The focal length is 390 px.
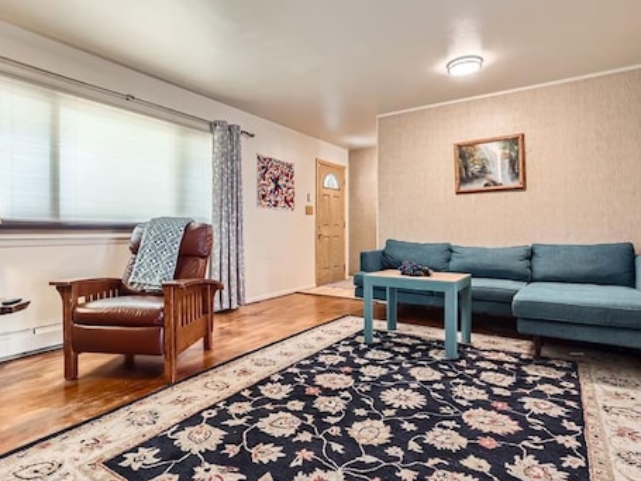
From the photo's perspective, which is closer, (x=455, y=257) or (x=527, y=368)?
(x=527, y=368)

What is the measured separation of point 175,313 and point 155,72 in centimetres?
242

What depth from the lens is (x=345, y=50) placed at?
125 inches

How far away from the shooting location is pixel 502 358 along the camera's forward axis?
9.09ft

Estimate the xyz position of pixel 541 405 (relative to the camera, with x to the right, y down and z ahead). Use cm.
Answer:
(110, 83, 205)

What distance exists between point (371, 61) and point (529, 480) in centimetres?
313

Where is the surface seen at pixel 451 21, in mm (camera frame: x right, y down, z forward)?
(912, -1540, 2780)

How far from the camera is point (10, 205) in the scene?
2664 millimetres

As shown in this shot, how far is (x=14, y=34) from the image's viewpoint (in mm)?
2626

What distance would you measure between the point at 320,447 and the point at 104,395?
1.28 metres

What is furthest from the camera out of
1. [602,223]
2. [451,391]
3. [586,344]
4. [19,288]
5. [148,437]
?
[602,223]

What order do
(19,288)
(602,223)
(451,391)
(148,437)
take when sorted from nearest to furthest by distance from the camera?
(148,437), (451,391), (19,288), (602,223)

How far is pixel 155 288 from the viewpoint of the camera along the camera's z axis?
2760 millimetres

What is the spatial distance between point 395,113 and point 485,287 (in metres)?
2.50

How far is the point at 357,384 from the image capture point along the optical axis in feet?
7.49

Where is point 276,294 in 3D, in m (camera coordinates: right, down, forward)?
(-0.62, 0.73, 5.31)

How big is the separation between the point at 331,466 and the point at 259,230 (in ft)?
12.3

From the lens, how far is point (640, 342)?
2415 mm

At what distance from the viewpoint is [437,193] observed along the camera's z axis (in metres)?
4.66

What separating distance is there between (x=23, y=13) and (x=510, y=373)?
12.9 ft

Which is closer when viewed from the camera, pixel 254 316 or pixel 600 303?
pixel 600 303

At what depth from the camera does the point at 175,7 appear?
2.44 meters

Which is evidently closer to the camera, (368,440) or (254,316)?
(368,440)
